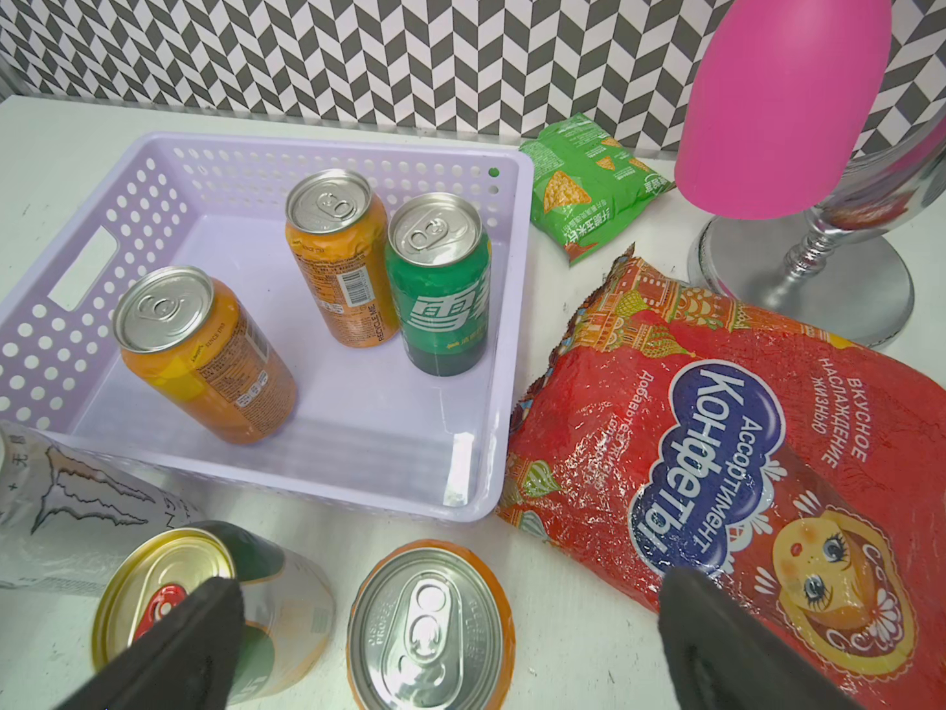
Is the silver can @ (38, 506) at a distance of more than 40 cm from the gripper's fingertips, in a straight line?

no

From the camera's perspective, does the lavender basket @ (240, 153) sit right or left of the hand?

left

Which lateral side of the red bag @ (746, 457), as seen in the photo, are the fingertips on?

left

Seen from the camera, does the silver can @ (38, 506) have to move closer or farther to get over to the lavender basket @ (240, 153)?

farther

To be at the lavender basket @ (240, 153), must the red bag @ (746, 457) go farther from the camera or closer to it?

farther

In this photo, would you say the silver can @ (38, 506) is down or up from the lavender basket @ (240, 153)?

down

